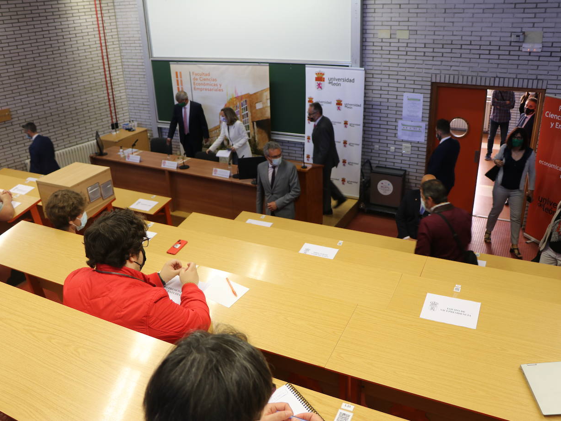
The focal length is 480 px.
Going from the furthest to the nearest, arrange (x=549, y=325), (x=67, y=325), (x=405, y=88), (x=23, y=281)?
(x=405, y=88) → (x=23, y=281) → (x=549, y=325) → (x=67, y=325)

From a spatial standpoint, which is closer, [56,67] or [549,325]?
[549,325]

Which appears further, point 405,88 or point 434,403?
point 405,88

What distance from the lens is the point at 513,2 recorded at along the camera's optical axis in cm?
624

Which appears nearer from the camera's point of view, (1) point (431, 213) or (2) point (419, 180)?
(1) point (431, 213)

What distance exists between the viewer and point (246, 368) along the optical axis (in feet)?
4.09

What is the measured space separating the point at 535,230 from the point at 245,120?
16.4 ft

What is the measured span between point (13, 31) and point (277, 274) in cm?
739

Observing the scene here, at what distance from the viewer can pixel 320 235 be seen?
519 centimetres

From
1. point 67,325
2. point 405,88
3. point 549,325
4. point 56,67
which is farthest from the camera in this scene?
point 56,67

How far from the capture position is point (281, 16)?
7.94 meters

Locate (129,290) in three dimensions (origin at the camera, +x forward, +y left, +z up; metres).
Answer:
(2.37, 0.75, -0.40)

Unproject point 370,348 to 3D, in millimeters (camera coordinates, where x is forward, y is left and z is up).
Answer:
(2371, -441, -677)

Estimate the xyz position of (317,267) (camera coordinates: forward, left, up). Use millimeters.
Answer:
(3446, -265, -405)

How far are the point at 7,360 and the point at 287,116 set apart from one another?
6922mm

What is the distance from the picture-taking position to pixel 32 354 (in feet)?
6.87

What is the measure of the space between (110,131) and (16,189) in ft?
13.5

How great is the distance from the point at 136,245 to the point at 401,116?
594 centimetres

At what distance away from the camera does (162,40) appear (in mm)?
9296

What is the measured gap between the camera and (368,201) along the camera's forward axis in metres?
8.08

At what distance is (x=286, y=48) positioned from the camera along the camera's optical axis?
809 cm

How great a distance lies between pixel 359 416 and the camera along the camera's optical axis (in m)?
1.91

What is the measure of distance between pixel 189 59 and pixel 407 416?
25.7ft
